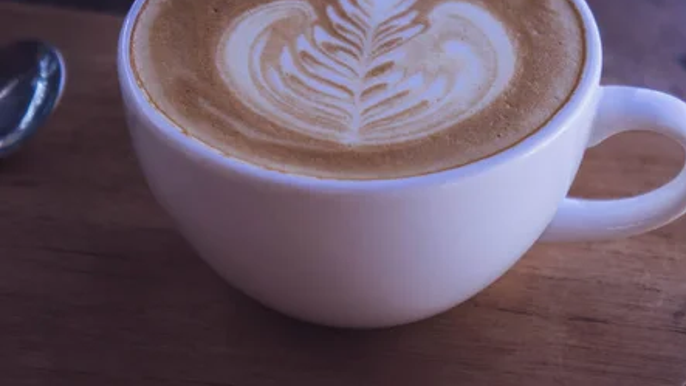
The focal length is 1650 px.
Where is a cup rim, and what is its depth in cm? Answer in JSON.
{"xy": [349, 186], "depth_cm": 33.7}
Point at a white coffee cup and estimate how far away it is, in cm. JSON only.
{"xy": [406, 216], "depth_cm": 34.1}
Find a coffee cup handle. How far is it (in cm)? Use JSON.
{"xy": [651, 202], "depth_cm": 38.1}
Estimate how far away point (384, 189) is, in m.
0.337
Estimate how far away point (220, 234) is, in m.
0.353
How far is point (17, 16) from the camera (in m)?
0.470
